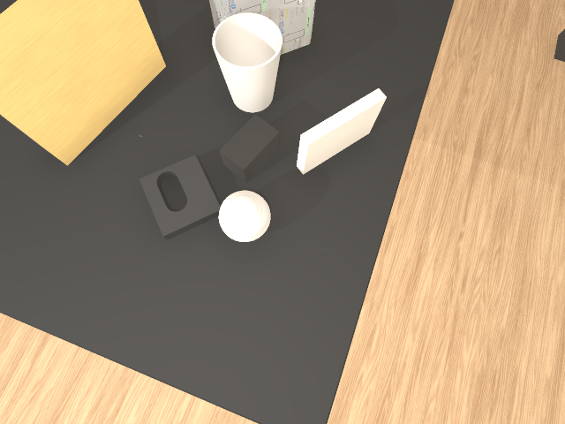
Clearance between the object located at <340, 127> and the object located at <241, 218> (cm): 6.4
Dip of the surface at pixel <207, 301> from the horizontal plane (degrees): 0
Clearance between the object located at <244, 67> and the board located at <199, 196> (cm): 8.7
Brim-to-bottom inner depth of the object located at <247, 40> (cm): 9.2
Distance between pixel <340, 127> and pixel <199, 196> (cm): 17.5
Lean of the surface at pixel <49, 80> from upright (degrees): 0
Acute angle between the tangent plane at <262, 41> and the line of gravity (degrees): 6
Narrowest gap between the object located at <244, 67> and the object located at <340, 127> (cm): 8.2
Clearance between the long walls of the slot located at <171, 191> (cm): 2.5
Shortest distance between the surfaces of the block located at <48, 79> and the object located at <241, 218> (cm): 19.5
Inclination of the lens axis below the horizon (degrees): 72
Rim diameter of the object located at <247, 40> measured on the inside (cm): 7.0
